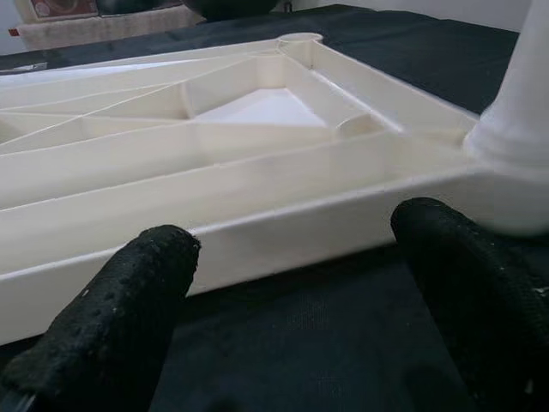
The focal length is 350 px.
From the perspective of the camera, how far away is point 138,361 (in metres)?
0.067

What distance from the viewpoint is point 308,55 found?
370 millimetres

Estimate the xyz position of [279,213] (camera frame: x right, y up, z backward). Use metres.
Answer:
(0.002, -0.003, -0.139)

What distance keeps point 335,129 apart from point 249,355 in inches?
5.15

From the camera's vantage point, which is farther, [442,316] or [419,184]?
[419,184]

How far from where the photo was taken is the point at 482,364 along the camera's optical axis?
0.067 m

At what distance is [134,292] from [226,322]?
3.57 inches

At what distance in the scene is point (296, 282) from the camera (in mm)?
162

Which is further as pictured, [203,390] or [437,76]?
[437,76]

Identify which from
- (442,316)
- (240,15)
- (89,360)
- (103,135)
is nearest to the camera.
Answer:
(89,360)

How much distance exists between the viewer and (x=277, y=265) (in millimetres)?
157

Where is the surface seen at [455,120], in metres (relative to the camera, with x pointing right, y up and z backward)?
(0.095, 0.045, -0.181)

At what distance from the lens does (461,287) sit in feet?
0.242

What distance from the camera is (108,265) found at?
0.238 ft

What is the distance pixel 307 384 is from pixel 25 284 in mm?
106

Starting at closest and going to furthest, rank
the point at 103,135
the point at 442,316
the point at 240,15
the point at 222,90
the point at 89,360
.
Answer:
the point at 89,360
the point at 442,316
the point at 103,135
the point at 222,90
the point at 240,15

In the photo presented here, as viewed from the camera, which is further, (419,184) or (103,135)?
(103,135)

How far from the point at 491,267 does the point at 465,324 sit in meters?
0.015

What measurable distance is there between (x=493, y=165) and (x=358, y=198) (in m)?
0.062

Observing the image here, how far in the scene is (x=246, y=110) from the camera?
0.298 m

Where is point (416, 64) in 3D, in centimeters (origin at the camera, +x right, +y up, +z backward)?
(16.6, 16.4, -40.4)

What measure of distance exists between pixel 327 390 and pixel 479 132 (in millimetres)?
129

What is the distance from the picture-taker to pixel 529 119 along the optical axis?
5.53 inches
